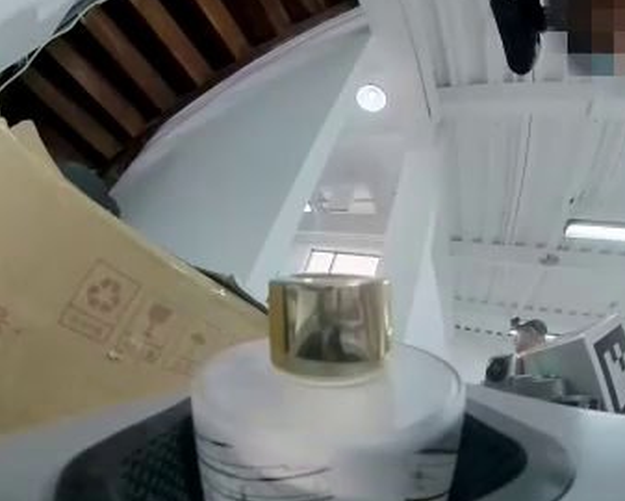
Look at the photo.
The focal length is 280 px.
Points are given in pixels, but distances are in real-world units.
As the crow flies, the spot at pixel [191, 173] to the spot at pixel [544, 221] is 120in.
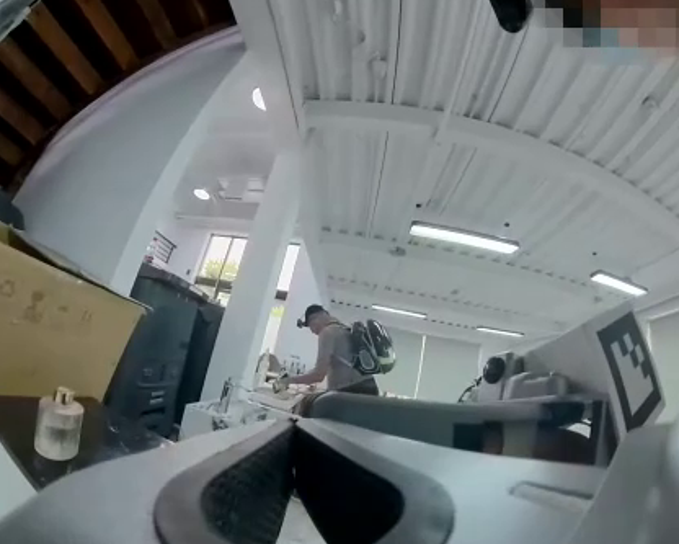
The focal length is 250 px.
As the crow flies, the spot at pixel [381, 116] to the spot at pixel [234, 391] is 78in.
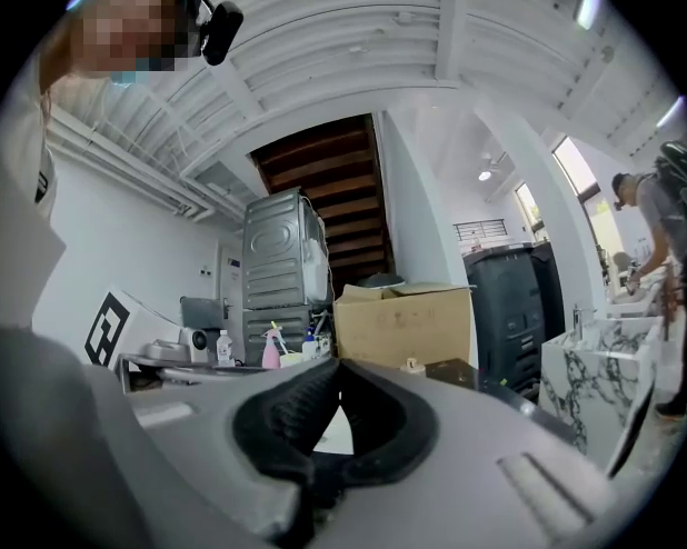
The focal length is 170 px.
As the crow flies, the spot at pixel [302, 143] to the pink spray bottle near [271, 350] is 72in.
